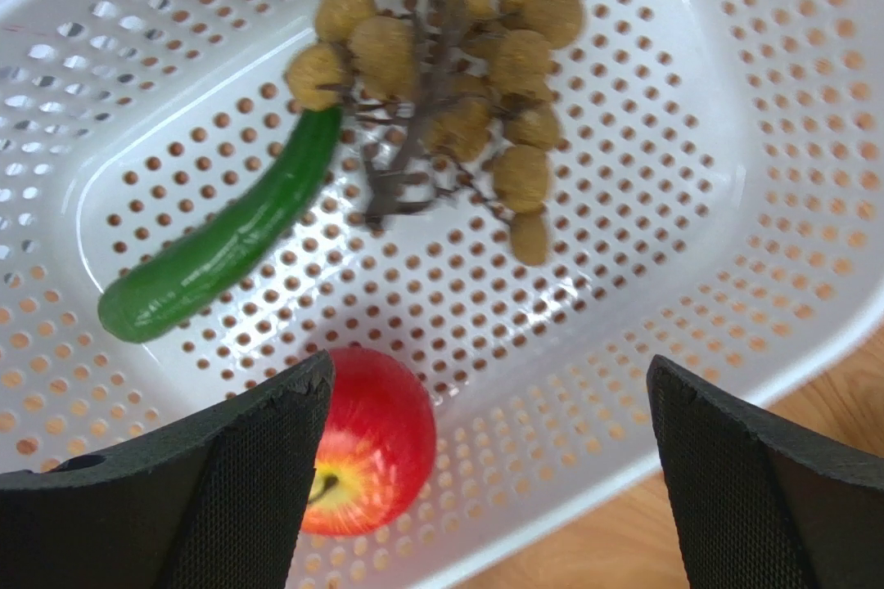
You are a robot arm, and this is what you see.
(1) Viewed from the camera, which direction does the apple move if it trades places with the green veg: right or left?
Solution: left
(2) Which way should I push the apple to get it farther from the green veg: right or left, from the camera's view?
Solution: right
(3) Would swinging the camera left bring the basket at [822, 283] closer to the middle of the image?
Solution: no
